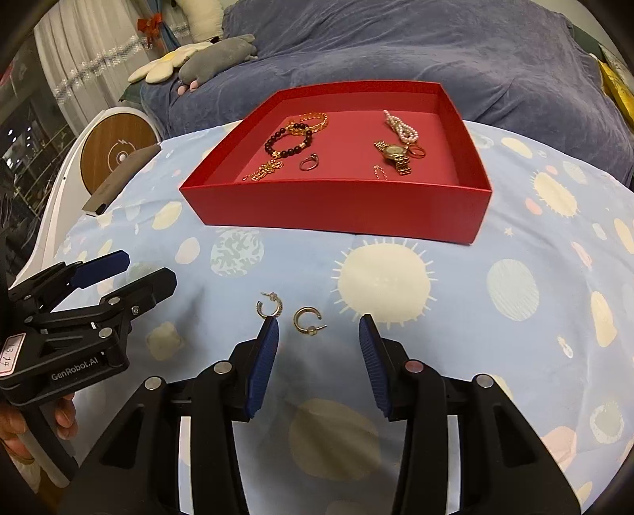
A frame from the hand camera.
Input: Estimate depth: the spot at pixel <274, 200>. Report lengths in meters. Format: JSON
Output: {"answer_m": 0.169}
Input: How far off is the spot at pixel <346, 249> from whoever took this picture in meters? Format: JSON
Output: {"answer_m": 0.172}
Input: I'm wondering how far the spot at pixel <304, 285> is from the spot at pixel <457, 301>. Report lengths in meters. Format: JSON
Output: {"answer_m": 0.101}
